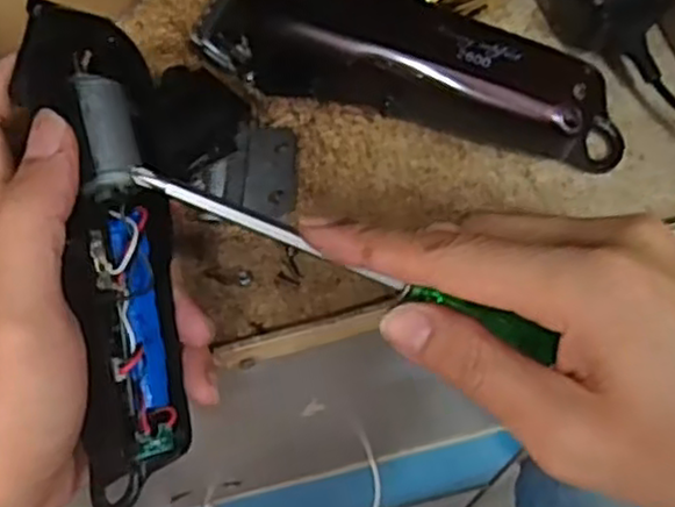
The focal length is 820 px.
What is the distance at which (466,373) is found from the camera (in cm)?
26.3

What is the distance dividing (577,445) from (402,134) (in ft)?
0.536

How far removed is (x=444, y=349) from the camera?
10.54 inches

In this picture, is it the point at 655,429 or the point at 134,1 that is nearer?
the point at 655,429

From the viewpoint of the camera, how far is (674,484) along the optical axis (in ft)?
0.781

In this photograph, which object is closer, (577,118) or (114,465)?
(114,465)

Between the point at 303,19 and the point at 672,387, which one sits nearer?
the point at 672,387

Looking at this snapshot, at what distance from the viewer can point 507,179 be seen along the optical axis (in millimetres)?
351

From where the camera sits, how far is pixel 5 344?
0.755 feet

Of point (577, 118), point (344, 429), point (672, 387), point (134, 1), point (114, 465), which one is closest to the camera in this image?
point (672, 387)

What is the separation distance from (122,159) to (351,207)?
0.107 m

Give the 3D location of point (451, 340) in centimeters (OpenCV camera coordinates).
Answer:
(3.6, 2.8, 26.7)

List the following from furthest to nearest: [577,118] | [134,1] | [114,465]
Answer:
[134,1]
[577,118]
[114,465]

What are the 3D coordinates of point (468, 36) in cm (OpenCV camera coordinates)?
(5.0, -8.3, 33.0)

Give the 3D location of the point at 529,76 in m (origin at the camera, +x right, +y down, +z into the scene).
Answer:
(0.072, -0.067, 0.328)

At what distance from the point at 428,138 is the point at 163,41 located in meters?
0.133

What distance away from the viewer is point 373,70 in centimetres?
34.4

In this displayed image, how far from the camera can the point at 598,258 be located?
9.26 inches

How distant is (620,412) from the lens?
0.237 meters

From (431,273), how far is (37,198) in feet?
0.398

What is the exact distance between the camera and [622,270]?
0.766ft

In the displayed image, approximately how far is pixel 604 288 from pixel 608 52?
16.8 centimetres

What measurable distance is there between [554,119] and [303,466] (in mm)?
347
